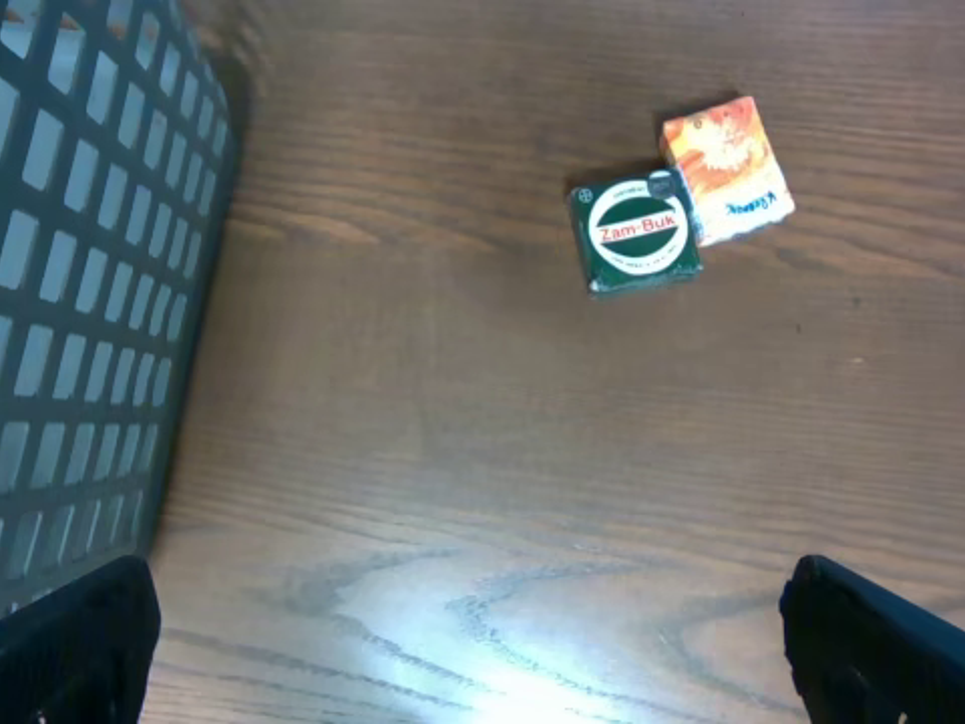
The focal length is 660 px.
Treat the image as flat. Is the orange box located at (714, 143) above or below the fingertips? In the image, the orange box located at (714, 143) is above the fingertips.
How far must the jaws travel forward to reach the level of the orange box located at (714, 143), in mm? 321 millimetres forward.
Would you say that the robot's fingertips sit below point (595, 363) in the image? Yes.
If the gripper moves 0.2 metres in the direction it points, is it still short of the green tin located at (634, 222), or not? yes
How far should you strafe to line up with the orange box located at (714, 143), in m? Approximately 0.144 metres to the right.
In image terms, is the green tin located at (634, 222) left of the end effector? no
